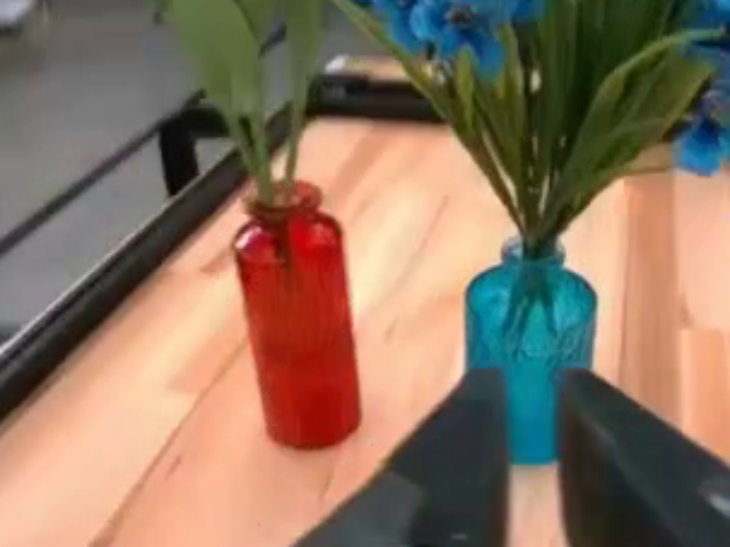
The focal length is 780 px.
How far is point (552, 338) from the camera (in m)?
0.357
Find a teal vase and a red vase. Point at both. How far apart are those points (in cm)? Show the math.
Teal vase: pixel (528, 338), depth ~ 36.1 cm
Red vase: pixel (299, 321), depth ~ 36.8 cm
Difference in the image plane ~ 10.7 cm
Depth difference = 36.8 - 36.1 = 0.7 cm
Distance = sqrt(difference in the image plane**2 + depth difference**2) = sqrt(10.7**2 + 0.7**2) = 10.7 cm
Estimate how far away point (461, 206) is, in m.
0.632
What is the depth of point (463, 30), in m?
0.250
